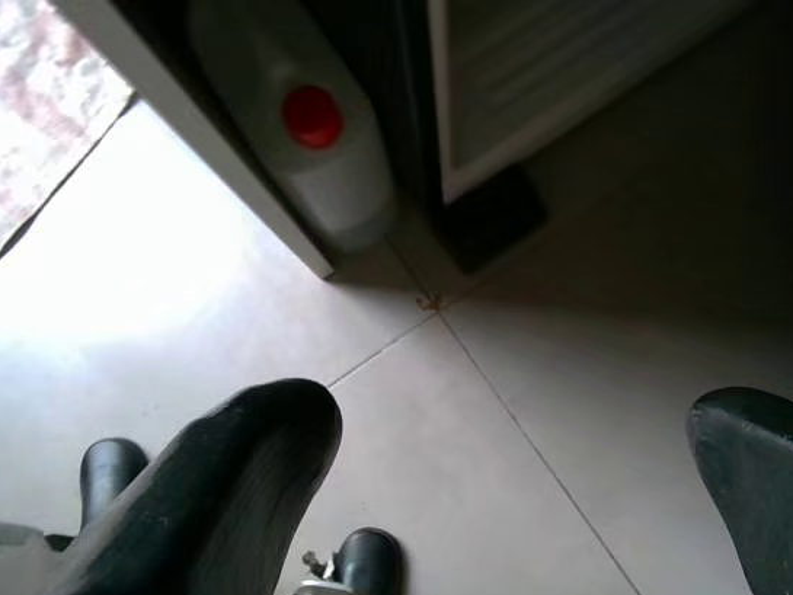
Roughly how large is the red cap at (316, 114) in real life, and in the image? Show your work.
Real size ≈ 3.7 cm
Endpoints: (288, 131), (335, 104)
Size in the image = √((335 − 288)² + (131 − 104)²) = 54 px
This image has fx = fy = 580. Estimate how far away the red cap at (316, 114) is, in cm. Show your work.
Distance = focal length × real size ÷ size in the image = 580 × 3.7 ÷ 54 = 39.7 cm
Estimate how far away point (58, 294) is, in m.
0.632
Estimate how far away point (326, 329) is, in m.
0.624
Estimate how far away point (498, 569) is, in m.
0.600
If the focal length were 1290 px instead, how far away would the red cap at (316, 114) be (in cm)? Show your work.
Distance = focal length × real size ÷ size in the image = 1290 × 3.7 ÷ 54 = 88.4 cm
